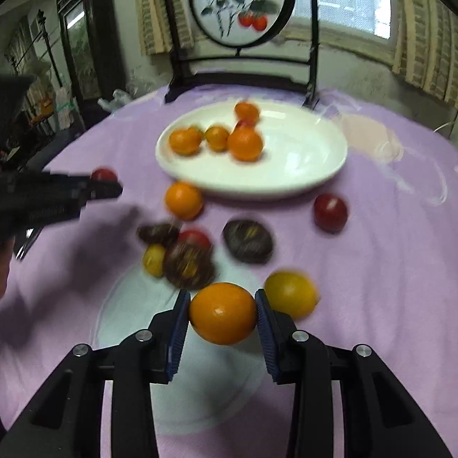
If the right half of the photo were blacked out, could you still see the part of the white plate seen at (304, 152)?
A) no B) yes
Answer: A) no
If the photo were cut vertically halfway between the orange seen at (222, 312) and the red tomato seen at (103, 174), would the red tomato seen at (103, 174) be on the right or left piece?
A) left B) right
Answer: A) left
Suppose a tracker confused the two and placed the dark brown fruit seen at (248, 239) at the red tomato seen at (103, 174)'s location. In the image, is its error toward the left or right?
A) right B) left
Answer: B) left
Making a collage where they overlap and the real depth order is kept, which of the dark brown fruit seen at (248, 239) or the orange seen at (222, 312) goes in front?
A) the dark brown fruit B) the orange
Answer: B) the orange
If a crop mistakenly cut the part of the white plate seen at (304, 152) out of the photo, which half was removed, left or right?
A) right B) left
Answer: A) right
